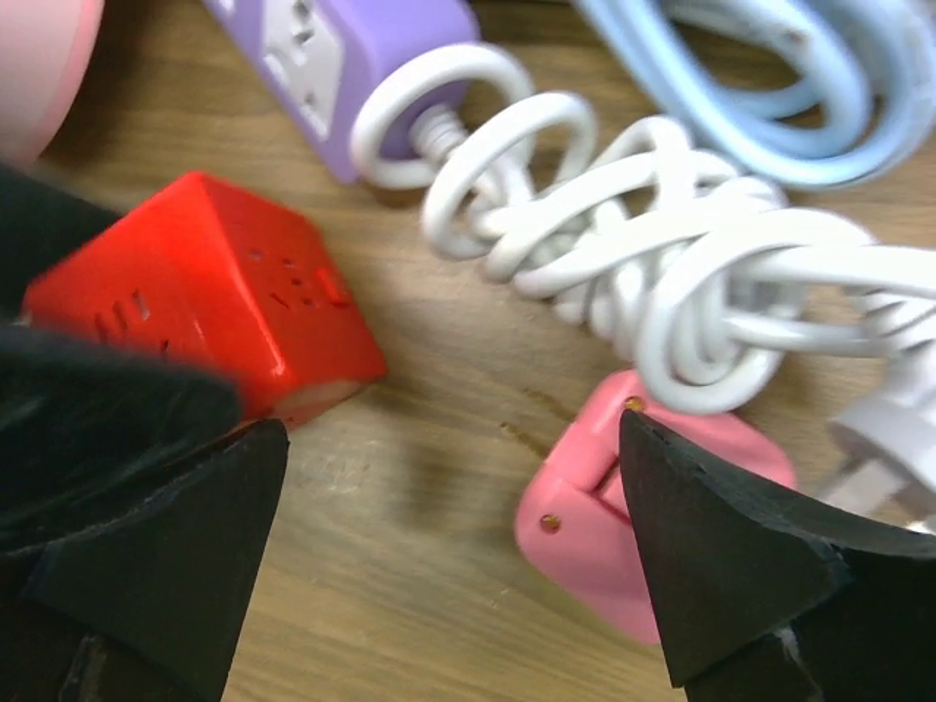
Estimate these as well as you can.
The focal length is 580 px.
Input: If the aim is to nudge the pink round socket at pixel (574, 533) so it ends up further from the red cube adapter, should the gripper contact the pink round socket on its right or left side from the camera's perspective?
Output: Left
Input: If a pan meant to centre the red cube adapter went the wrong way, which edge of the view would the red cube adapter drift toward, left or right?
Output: Left
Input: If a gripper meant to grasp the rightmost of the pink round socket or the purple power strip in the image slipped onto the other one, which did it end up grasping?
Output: The purple power strip
